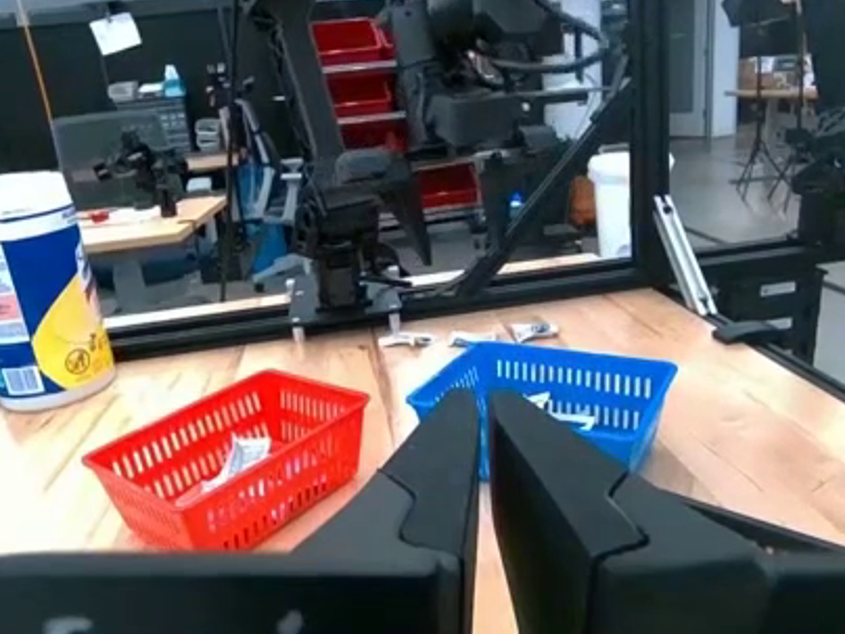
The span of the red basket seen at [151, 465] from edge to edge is 16 centimeters.
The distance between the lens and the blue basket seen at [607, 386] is 48 centimeters.
